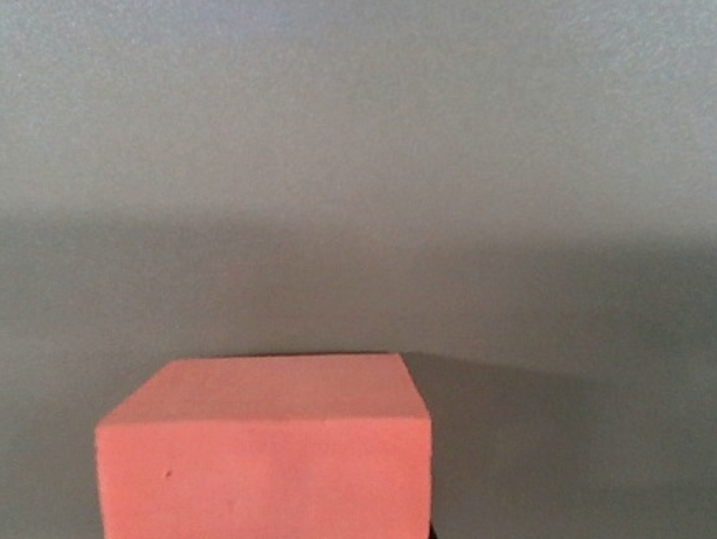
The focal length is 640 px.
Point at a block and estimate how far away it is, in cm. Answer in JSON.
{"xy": [266, 480], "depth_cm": 11.7}
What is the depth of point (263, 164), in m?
0.163
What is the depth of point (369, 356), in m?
0.168
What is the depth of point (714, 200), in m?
0.159
